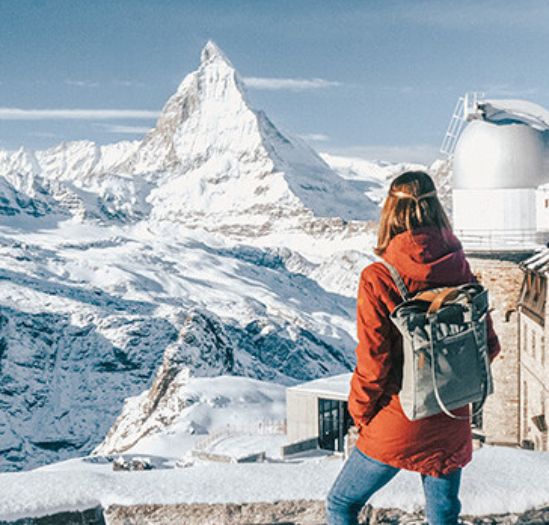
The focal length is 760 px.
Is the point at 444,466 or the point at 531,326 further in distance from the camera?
the point at 531,326

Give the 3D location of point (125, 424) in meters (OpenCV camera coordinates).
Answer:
(-12.74, 13.92, 63.95)

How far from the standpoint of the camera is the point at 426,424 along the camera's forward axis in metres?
3.87

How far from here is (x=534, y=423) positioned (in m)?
27.5

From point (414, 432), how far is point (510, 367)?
91.4 ft

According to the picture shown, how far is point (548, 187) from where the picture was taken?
29.2 metres

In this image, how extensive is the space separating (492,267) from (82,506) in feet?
88.2

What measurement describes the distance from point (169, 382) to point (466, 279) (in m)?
64.9

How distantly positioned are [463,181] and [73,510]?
1133 inches

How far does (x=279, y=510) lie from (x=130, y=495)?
94cm

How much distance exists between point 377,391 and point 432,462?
0.50m

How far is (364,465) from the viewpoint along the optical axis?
397cm

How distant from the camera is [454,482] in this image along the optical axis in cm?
397

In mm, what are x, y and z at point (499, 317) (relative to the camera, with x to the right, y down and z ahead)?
(8753, 2168, 29801)

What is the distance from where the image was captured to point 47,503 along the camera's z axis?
4.51m

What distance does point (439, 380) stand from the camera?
375 centimetres

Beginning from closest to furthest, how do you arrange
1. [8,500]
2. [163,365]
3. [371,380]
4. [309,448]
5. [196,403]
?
[371,380] < [8,500] < [309,448] < [196,403] < [163,365]

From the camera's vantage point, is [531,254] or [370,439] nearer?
[370,439]

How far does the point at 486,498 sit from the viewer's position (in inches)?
189

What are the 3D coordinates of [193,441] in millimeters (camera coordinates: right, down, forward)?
(-4221, 9357, 39104)

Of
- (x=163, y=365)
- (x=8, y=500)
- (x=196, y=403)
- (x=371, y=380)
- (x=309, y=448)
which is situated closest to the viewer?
(x=371, y=380)

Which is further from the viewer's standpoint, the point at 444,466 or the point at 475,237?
the point at 475,237

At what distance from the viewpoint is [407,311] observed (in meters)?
3.77
